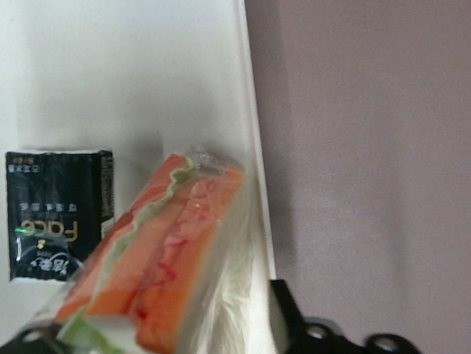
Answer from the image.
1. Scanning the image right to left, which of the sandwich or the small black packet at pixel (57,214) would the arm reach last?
the small black packet
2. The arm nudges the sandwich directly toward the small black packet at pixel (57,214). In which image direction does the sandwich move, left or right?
left
